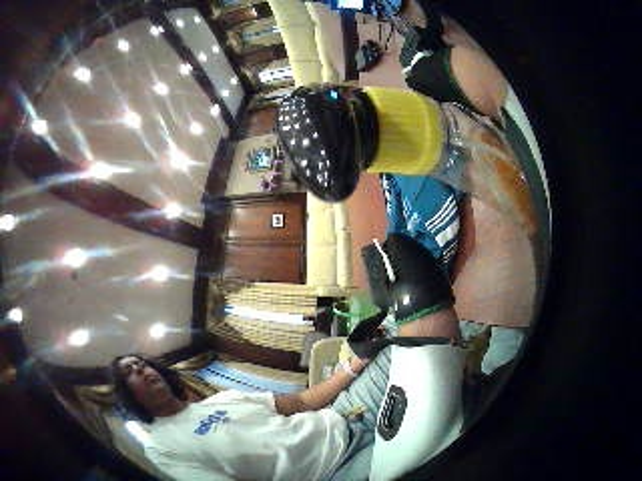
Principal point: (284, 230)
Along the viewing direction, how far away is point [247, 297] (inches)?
~149.3 inches.

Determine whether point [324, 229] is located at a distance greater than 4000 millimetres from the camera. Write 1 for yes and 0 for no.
0

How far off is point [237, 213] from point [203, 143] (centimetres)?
~266.4 centimetres.

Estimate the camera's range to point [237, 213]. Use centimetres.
~476.7 centimetres.

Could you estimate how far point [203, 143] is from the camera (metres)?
~4.326 metres.

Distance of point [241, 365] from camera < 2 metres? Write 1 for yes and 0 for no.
0

